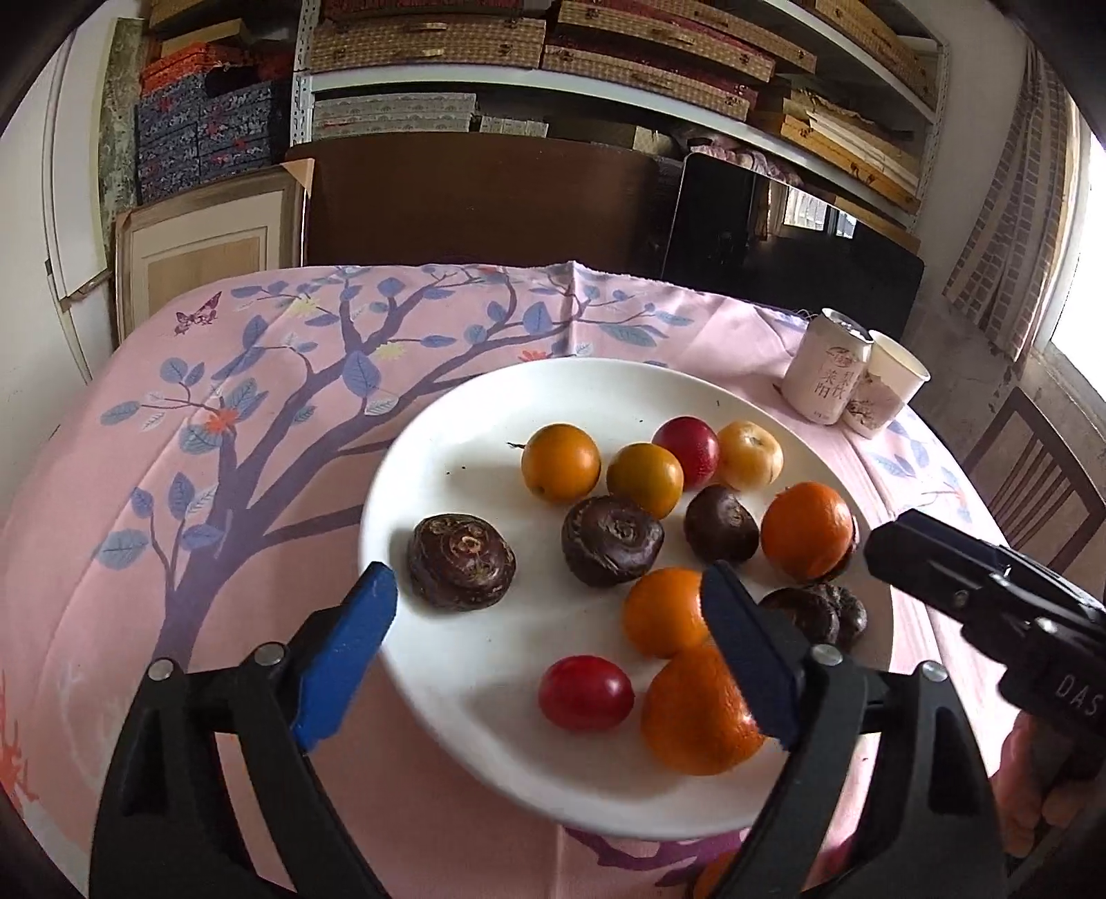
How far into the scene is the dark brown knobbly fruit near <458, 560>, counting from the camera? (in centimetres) 14.8 centimeters
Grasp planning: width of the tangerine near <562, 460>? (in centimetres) 3.6 centimeters
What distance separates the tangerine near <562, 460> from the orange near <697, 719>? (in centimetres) 11.8 centimeters
